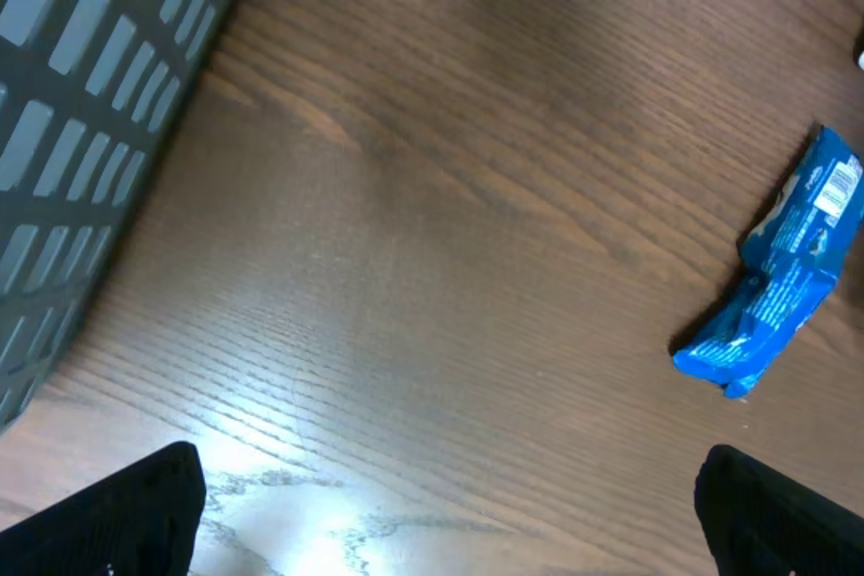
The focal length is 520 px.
Right now, the blue packet near (797, 245) is 0.295 m from the gripper tips.
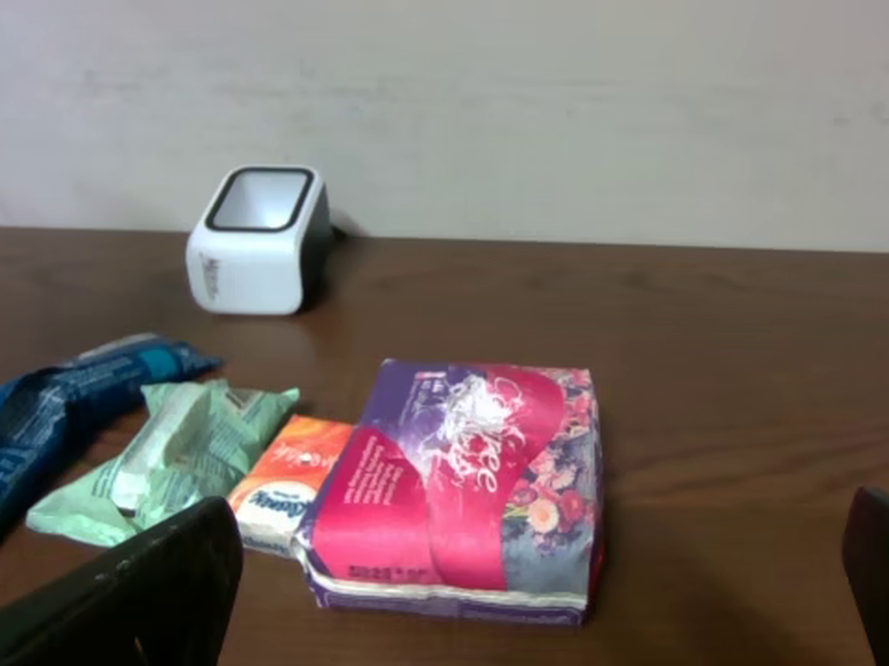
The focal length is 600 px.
Right now, the green packet near (193, 452) is 0.255 m from the gripper tips.
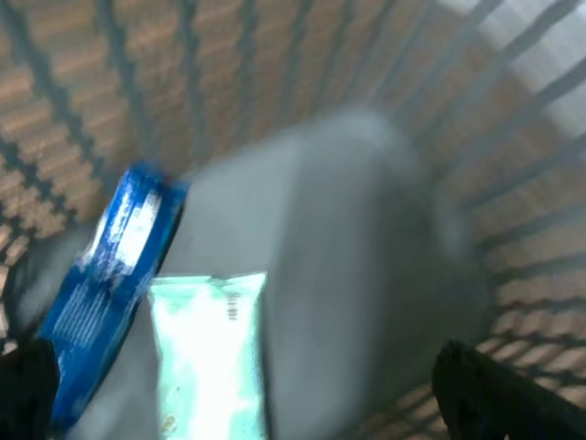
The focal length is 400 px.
Right now, the blue packet near (106, 282) is 0.223 m from the gripper tips.
